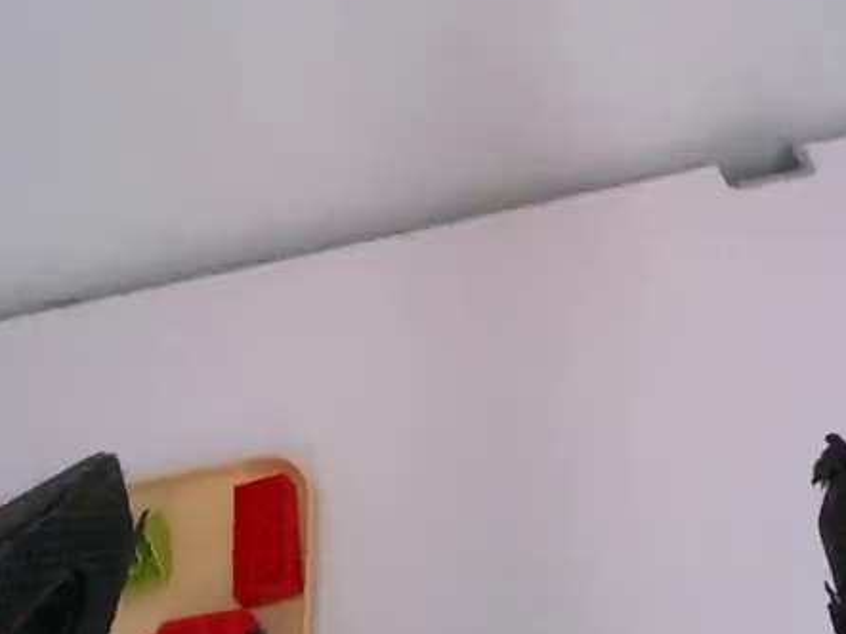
### How wide should I open the fingers to get around the red rectangular block? Answer in mm. A rough figure will do.
37 mm

### Find the depth of the red rectangular block. Answer in mm. A rough figure will do.
406 mm

### What does the red rectangular block measure lengthwise? Answer in mm. A rough figure will do.
67 mm

